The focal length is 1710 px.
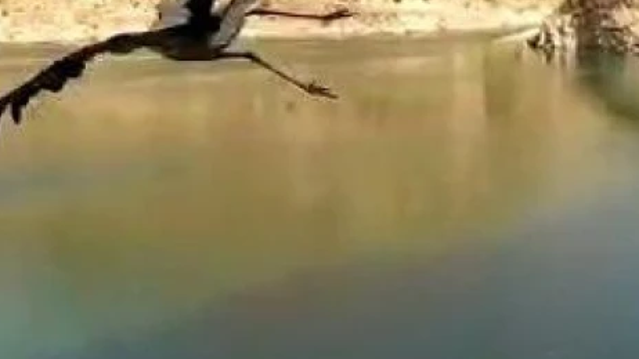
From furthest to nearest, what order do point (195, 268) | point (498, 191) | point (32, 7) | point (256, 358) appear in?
1. point (32, 7)
2. point (498, 191)
3. point (195, 268)
4. point (256, 358)

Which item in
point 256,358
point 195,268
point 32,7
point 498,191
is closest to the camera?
point 256,358

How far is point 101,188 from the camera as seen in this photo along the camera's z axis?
20351 millimetres

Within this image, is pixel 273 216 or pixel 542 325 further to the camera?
pixel 273 216

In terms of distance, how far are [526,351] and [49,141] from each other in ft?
47.7

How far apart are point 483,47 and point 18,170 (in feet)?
57.6

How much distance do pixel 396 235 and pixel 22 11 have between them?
103 ft

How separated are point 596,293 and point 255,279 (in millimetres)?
3083

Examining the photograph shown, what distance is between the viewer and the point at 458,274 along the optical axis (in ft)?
47.6

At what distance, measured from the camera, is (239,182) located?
20374mm

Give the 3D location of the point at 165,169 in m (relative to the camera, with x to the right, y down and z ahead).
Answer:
(-1.94, -0.13, 21.69)

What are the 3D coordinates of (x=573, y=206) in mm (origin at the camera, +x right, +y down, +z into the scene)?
(2608, 277, 17586)

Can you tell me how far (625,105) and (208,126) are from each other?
649 cm

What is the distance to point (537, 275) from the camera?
1430 centimetres

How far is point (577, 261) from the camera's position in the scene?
14.8 metres

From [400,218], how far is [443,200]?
1.06 metres

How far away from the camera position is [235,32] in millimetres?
4358

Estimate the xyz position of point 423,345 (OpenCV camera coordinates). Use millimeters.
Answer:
(730, 1161, 12027)

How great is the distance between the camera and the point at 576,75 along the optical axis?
103 feet

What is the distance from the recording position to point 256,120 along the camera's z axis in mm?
26629

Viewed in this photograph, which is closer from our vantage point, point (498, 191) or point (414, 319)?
point (414, 319)

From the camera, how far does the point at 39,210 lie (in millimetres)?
19092

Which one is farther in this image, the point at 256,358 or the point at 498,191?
the point at 498,191
